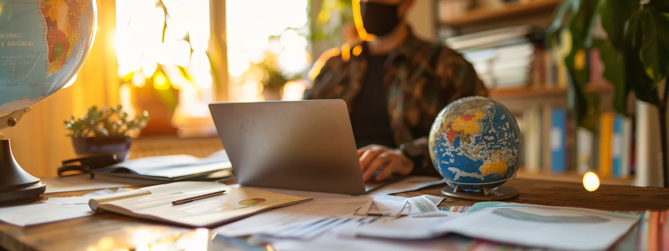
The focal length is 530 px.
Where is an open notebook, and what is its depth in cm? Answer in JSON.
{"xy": [192, 209], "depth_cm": 76.1}
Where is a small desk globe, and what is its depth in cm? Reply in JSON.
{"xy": [476, 148], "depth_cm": 82.7}
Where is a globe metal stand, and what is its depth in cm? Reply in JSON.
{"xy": [480, 193], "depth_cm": 87.7}
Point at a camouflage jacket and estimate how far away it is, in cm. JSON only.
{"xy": [403, 86], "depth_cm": 152.9}
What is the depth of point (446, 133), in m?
0.848
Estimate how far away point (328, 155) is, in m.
0.876
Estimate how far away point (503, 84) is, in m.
2.191
